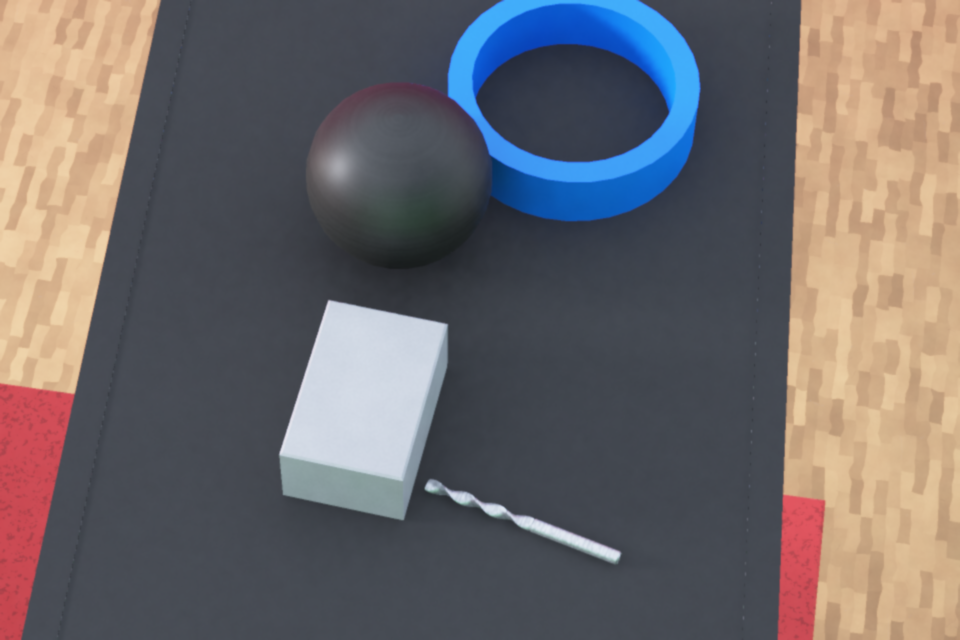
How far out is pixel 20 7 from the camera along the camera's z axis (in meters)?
2.946

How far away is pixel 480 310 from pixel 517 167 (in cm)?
5.4

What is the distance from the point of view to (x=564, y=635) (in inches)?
33.61

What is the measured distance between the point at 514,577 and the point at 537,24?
231 mm

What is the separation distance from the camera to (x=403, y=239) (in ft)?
2.930

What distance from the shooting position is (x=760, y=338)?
0.920 m

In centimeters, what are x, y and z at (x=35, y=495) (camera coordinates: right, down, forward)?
(-26.9, 10.6, 155.1)

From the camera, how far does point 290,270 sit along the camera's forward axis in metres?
0.933

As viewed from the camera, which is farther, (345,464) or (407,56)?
(407,56)

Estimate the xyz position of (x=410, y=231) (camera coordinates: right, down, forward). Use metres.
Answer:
(-0.024, -0.031, 0.891)

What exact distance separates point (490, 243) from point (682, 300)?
0.242 ft

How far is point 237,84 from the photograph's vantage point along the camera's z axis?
981 mm

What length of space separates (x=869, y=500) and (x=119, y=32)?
100.9cm

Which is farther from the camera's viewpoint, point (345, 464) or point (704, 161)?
point (704, 161)

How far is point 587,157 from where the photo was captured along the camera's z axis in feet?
3.163

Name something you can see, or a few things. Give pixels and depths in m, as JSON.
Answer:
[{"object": "ball", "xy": [399, 175], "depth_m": 0.883}]

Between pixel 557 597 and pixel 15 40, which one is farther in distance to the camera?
pixel 15 40

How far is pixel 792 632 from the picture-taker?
1.509 meters
